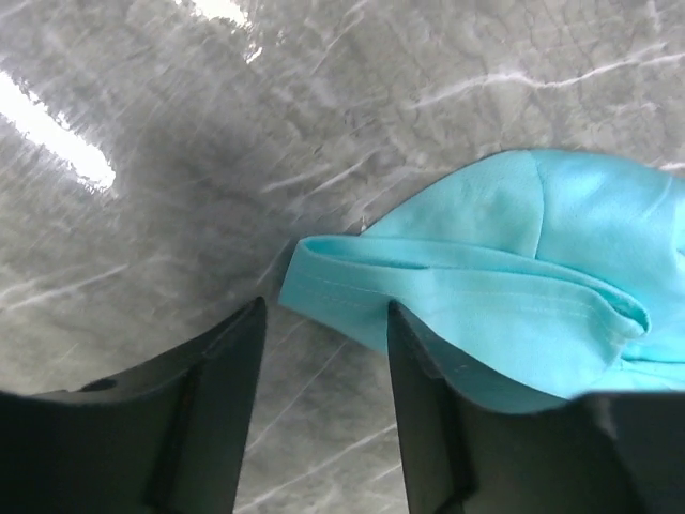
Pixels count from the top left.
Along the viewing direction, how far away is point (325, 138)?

The depth is 0.135 meters.

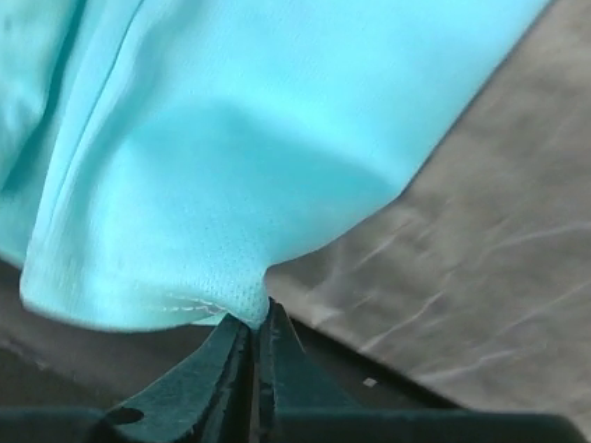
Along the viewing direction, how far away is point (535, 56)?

The depth is 0.139 meters.

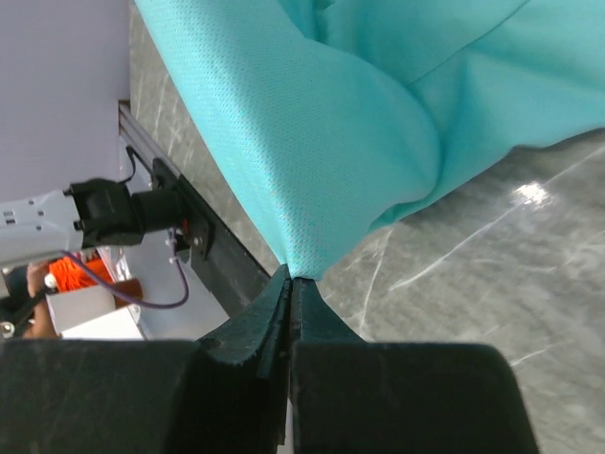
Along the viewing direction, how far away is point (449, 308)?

The depth is 0.256 meters.

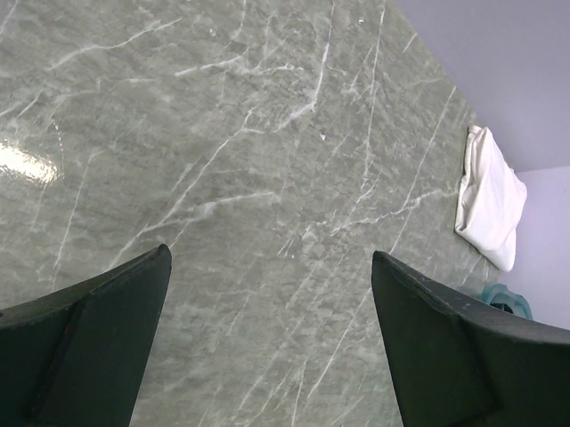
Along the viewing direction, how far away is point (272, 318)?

The depth is 0.391 meters.

